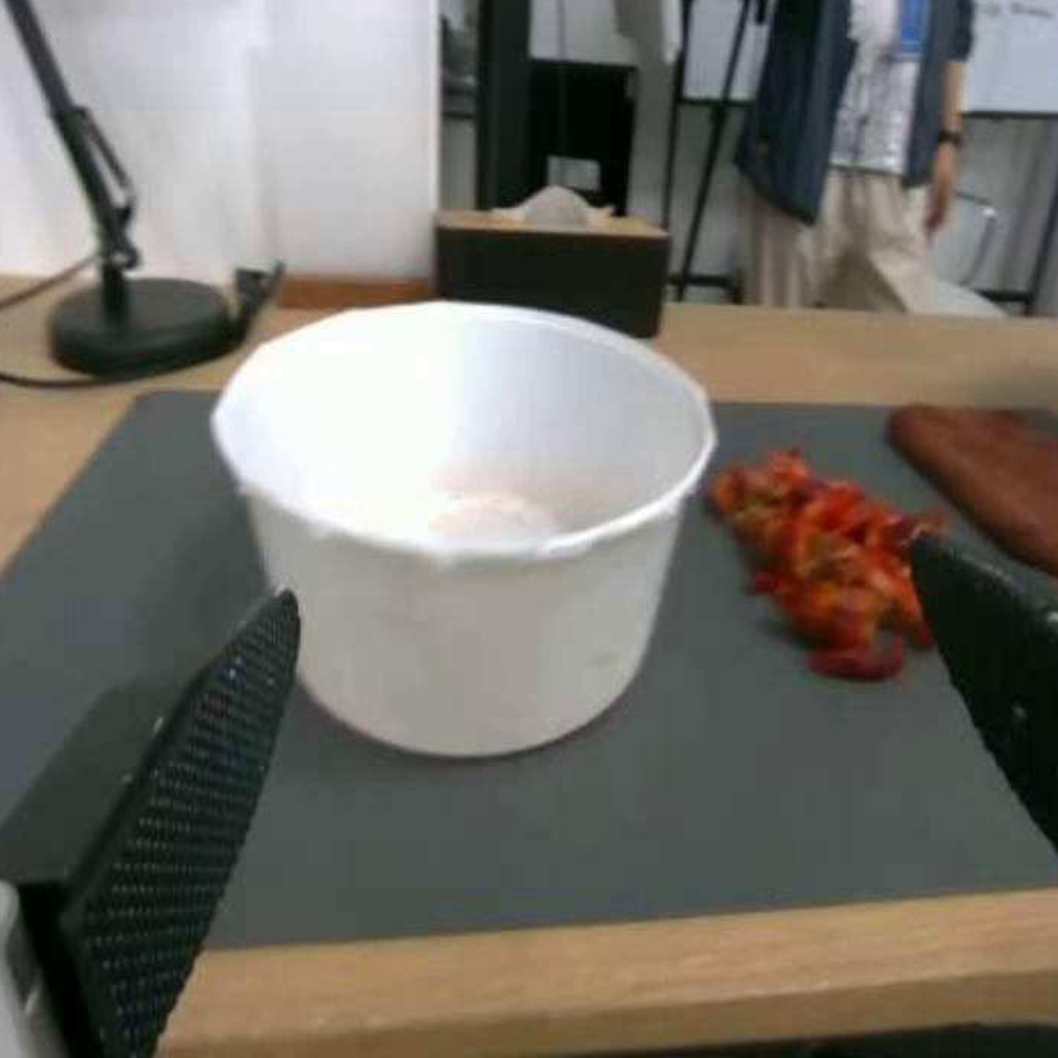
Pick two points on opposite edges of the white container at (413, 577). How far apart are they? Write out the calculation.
Actual span ≈ 22.2 cm
Edge pixels: (361, 731), (505, 308)
Apparent span = √((505 - 361)² + (731 - 308)²) = 447 px
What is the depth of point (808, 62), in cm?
142.3
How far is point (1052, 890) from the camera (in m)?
0.30
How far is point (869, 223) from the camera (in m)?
1.53
